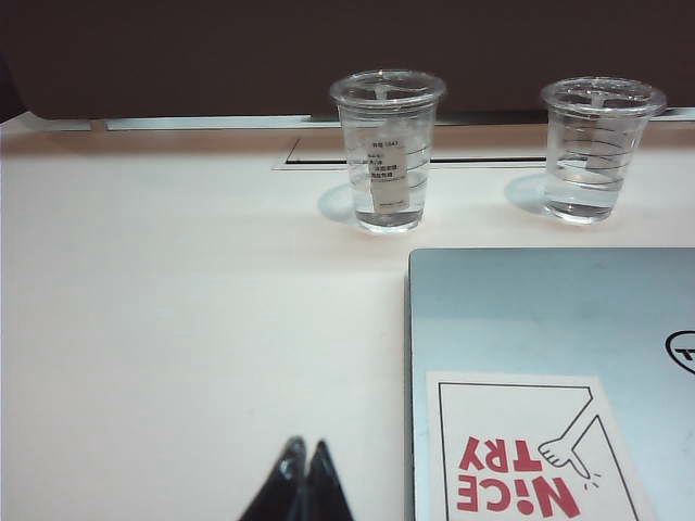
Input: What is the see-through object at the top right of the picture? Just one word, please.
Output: Cup
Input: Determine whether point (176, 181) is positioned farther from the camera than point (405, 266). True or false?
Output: true
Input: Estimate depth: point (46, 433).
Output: 0.28 m
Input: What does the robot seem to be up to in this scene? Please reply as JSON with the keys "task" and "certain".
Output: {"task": "possibly reaching toward the items on the table, though nothing is being held yet", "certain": false}
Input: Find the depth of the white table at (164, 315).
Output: 0.37 m
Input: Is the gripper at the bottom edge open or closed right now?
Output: Closed, or very nearly so
